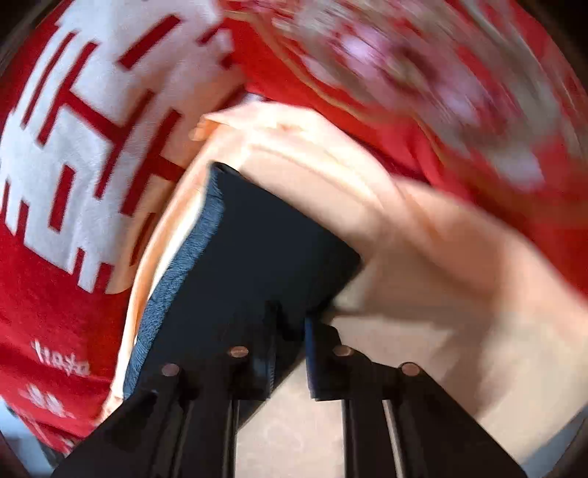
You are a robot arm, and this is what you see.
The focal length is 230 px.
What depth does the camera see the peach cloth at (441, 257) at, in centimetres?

12.0 cm.

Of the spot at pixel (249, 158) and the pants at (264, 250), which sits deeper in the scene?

The spot at pixel (249, 158).

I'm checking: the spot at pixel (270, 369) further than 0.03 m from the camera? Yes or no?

Yes.

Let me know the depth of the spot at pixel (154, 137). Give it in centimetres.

20.2 cm.

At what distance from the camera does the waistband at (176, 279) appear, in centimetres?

20.2 cm.

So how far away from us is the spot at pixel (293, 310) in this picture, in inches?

5.6 in.

